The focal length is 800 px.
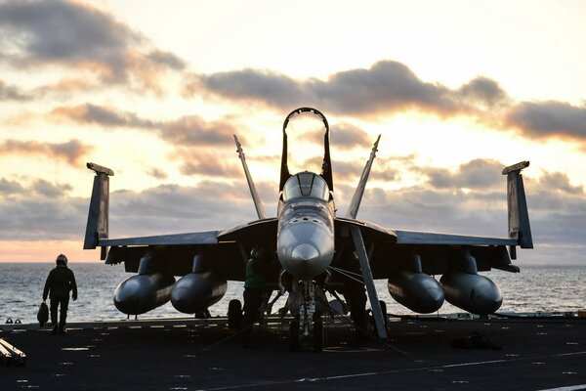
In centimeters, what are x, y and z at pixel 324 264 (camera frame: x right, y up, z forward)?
(51, -110, 1277)

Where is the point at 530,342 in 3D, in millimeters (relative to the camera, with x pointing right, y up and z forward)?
(4654, -2877, 15586)

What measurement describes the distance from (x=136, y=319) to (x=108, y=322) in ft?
8.56

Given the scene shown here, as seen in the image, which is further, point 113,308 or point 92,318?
point 113,308

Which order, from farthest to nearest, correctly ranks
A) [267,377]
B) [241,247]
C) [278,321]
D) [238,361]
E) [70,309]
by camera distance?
[70,309] > [278,321] > [241,247] > [238,361] > [267,377]

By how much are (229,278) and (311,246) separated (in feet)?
26.9

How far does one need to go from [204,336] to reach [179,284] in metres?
1.46

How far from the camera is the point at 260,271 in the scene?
15008mm

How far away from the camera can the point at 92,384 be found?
29.7ft

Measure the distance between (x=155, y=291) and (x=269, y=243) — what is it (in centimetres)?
304

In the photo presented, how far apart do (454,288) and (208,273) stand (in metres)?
5.53

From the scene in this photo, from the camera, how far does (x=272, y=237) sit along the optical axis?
1683 centimetres

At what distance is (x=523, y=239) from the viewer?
1928 centimetres

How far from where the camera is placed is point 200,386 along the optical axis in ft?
28.9

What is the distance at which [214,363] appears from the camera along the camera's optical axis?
38.1 ft

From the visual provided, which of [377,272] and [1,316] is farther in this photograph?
[1,316]

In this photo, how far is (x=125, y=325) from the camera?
70.0 feet

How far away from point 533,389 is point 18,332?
13057mm

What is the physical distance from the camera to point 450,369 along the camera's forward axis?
10.7 meters

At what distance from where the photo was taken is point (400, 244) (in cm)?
1902

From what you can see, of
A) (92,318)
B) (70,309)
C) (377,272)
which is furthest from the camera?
(70,309)

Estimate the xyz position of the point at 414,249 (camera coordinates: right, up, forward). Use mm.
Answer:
(2844, -1268, 18625)
